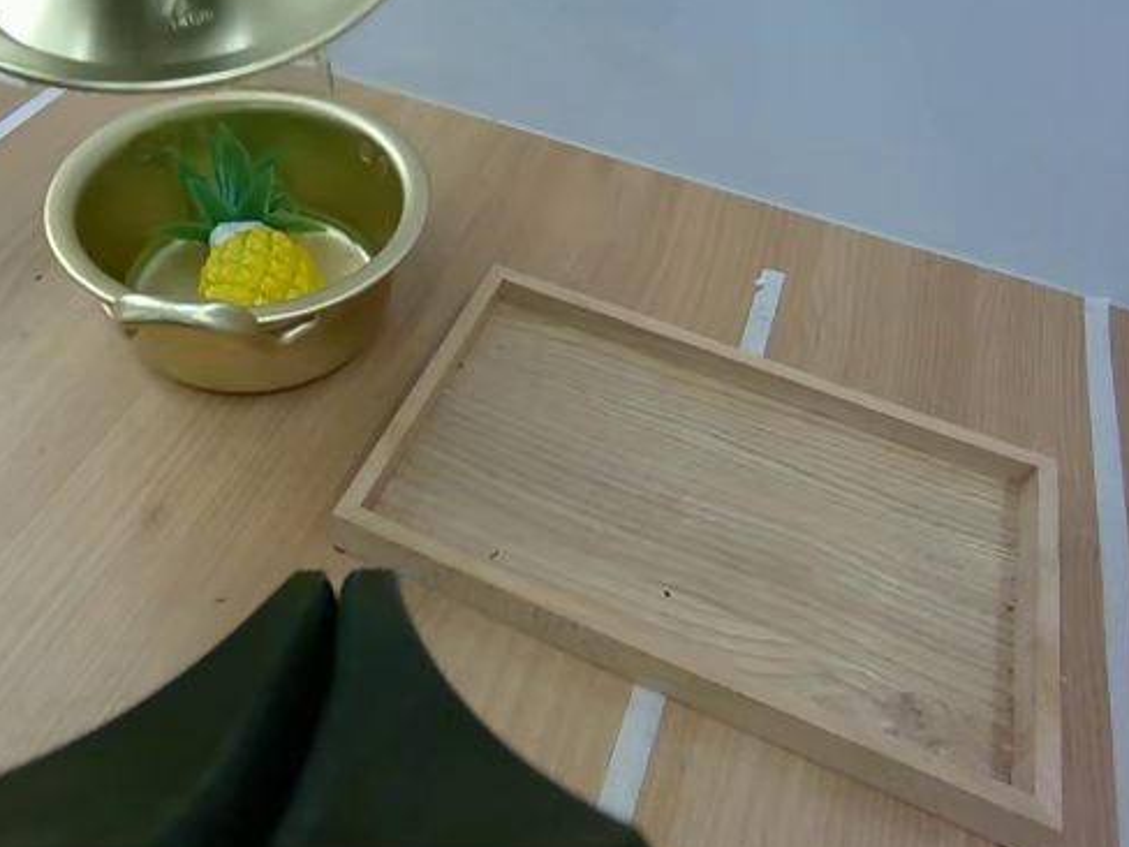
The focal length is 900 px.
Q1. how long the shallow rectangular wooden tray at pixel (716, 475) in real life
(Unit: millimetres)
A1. Roughly 260 millimetres

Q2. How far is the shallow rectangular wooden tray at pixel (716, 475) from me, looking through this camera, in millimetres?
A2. Roughly 380 millimetres

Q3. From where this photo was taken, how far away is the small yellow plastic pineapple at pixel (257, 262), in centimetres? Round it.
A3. Roughly 38 centimetres

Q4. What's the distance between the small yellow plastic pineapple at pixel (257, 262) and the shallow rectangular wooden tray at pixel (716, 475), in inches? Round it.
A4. Roughly 8 inches

